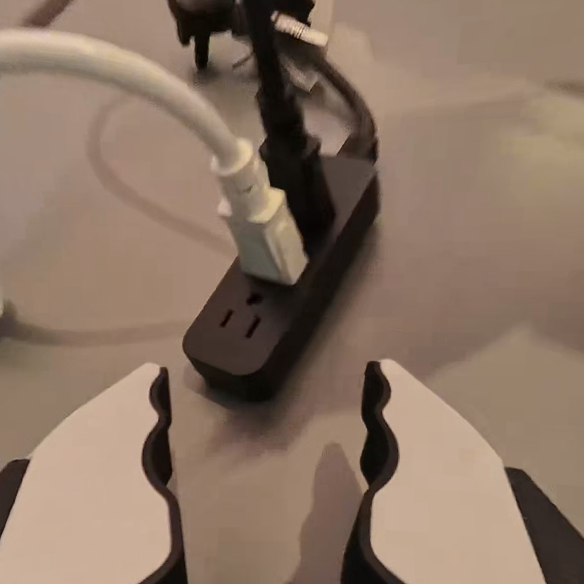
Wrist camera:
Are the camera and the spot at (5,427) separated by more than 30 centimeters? No
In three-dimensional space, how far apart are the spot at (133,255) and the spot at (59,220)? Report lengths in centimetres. 5.1
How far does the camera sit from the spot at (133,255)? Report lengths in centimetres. 24.7
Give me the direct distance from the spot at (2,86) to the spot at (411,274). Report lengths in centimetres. 28.6
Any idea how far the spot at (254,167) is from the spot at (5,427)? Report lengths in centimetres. 15.1
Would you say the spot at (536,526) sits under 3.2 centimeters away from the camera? No
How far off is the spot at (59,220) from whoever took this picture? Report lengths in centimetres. 26.5
